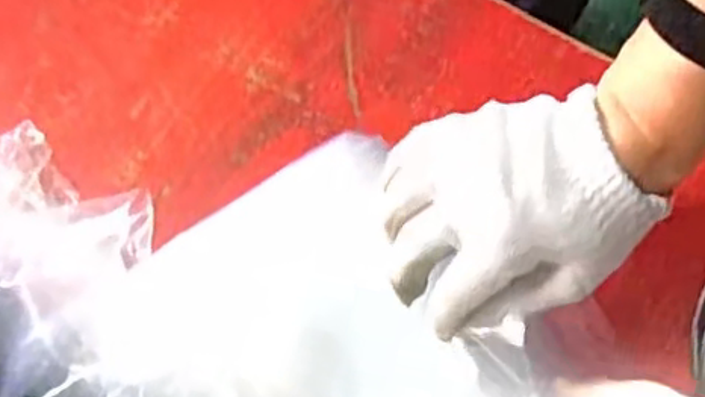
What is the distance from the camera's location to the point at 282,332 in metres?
0.54

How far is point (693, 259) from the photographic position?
0.54 meters

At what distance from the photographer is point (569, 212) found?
17.26 inches

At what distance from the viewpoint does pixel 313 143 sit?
0.60 metres

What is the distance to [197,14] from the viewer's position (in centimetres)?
64.1

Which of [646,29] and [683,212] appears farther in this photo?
[683,212]

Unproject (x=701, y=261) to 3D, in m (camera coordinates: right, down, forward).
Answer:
(0.213, 0.038, 0.538)

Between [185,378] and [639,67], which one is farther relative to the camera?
[185,378]

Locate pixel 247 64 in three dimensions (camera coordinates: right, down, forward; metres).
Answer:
(-0.069, -0.088, 0.626)

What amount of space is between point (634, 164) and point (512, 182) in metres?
0.06

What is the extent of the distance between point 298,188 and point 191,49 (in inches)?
5.35

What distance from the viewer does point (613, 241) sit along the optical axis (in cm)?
44.6

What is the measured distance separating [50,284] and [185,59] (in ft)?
0.62

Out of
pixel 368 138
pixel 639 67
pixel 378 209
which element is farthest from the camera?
pixel 368 138

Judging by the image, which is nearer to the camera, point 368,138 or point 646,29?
point 646,29

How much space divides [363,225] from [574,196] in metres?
0.16

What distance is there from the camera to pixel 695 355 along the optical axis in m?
0.52

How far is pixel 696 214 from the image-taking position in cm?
54.7

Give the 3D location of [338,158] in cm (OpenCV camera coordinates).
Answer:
(-0.8, -2.4, 57.7)

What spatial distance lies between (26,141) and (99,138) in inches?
1.74

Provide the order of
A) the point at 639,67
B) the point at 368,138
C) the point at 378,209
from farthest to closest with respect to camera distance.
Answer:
the point at 368,138 → the point at 378,209 → the point at 639,67

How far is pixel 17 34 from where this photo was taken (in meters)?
0.65

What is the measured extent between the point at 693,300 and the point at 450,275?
16.6 cm
